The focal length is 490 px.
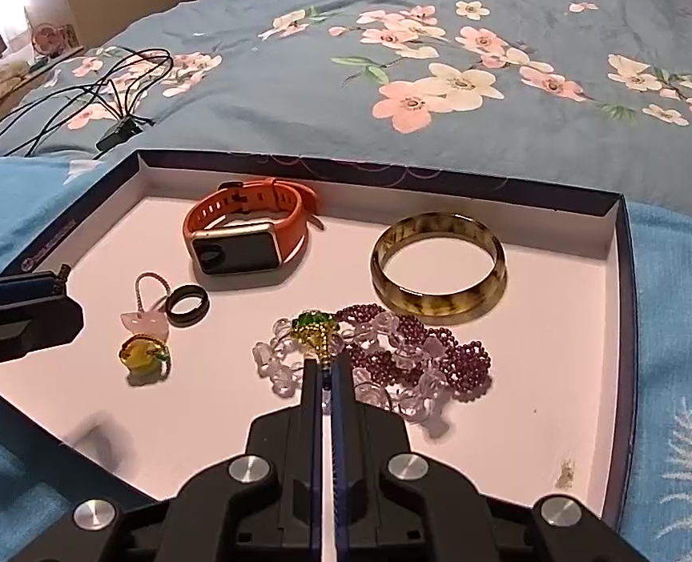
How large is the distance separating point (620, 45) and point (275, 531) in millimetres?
878

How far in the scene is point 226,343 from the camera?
213 mm

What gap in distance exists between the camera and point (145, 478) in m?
0.168

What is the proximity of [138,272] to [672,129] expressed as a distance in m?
0.531

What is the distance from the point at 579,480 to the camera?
0.145 metres

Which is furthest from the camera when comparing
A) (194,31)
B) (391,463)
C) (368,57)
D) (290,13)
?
(194,31)

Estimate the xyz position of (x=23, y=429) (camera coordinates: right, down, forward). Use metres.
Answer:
(-0.150, 0.072, 0.188)

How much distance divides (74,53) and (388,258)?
8.065ft

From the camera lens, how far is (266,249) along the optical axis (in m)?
0.234

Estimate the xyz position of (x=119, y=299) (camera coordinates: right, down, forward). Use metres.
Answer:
(-0.121, 0.011, 0.244)

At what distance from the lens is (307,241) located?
25.5 centimetres

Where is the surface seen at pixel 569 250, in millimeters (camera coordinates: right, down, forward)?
(108, -14, 221)

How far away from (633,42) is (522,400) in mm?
805

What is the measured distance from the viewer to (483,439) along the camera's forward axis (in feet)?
0.538

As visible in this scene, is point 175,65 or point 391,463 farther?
point 175,65

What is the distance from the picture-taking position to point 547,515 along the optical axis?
0.068m

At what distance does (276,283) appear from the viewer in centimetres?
23.6

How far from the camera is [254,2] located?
104.7 centimetres

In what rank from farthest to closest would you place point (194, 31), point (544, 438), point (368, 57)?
point (194, 31), point (368, 57), point (544, 438)

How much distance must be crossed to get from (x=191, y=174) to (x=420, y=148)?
0.218 meters

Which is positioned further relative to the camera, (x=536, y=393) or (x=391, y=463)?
(x=536, y=393)

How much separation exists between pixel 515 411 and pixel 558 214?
100 millimetres
